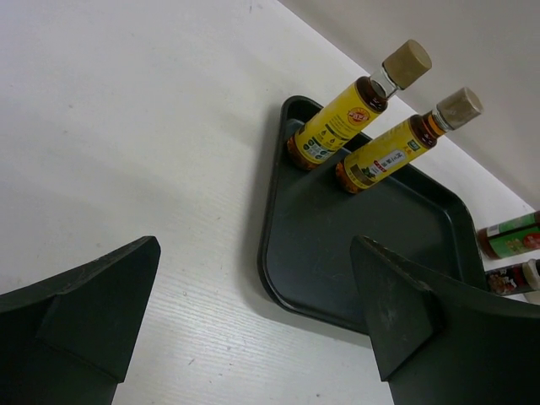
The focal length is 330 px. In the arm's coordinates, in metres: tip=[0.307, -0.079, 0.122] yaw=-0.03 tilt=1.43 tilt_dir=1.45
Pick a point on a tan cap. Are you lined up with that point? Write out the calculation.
Tan cap: pixel (409, 62)
Going straight down, the gripper lands at: (170, 296)
Gap right in the picture ≈ 0.107 m
Gap up in the picture ≈ 0.158 m
Picture right, in the arm's axes = (cos(yaw), sin(yaw)) = (cos(-0.03), sin(-0.03)) = (1.000, -0.030)
Picture up, in the arm's axes = (-sin(yaw), cos(yaw)) = (0.030, 1.000)
Move = gap right × picture right + gap up × picture up = 0.107 × (1.000, -0.030) + 0.158 × (0.030, 1.000) = (0.112, 0.155) m
Goal = tip + move = (0.307, -0.079) + (0.112, 0.155) = (0.419, 0.076) m
Length of the move = √(0.112² + 0.155²) = 0.191 m
Lined up (within 0.02 m)? 0.191 ≥ 0.02, so no
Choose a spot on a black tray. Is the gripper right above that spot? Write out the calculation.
Black tray: pixel (415, 217)
Going straight down, the gripper lands at: (170, 296)
Gap right in the picture ≈ 0.313 m
Gap up in the picture ≈ 0.149 m
Picture right, in the arm's axes = (cos(yaw), sin(yaw)) = (cos(-0.03), sin(-0.03)) = (1.000, -0.030)
Picture up, in the arm's axes = (-sin(yaw), cos(yaw)) = (0.030, 1.000)
Move = gap right × picture right + gap up × picture up = 0.313 × (1.000, -0.030) + 0.149 × (0.030, 1.000) = (0.317, 0.140) m
Goal = tip + move = (0.307, -0.079) + (0.317, 0.140) = (0.624, 0.061) m
Length of the move = √(0.317² + 0.140²) = 0.347 m
Lined up (within 0.02 m)? 0.347 ≥ 0.02, so no
